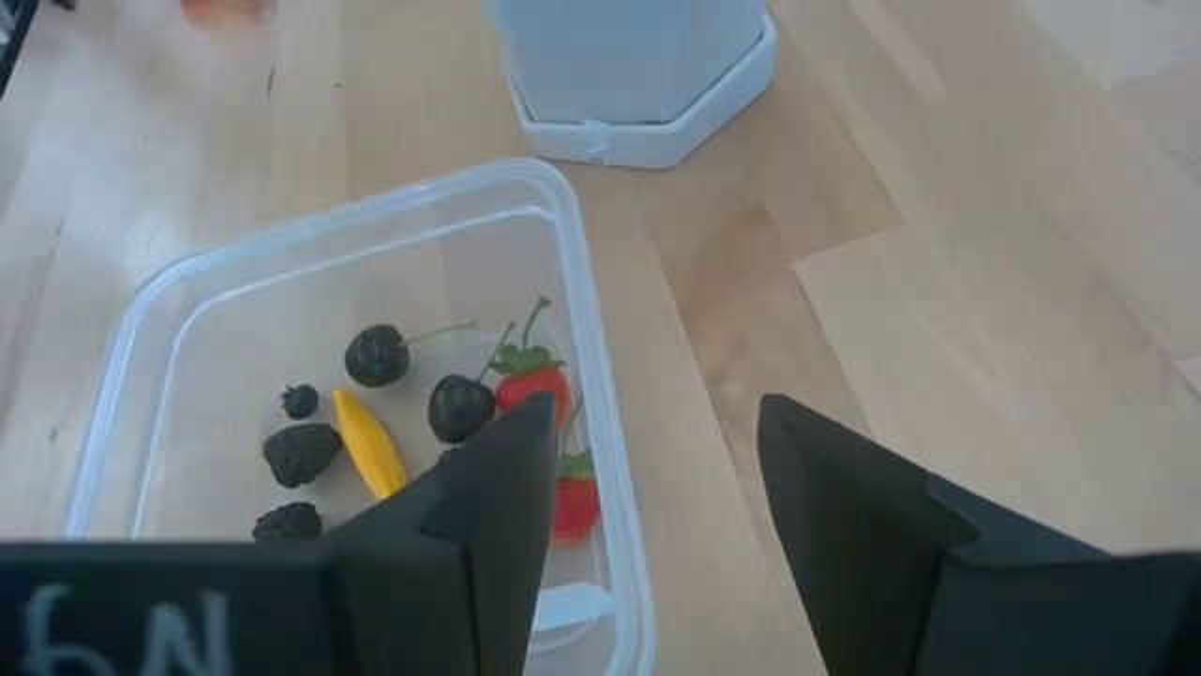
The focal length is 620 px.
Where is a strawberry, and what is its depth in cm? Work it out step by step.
Location: (577, 498)
Endpoints: (574, 544), (581, 452)
Span in the image = sqrt((581 - 574)^2 + (544 - 452)^2) = 92 px
True span: about 2.9 cm
Distance from the camera = focal length * true span / span in the image = 620 * 2.9 / 92 = 19.5 cm
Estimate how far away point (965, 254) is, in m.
0.222
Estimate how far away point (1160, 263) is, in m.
0.204
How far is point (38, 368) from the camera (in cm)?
31.1
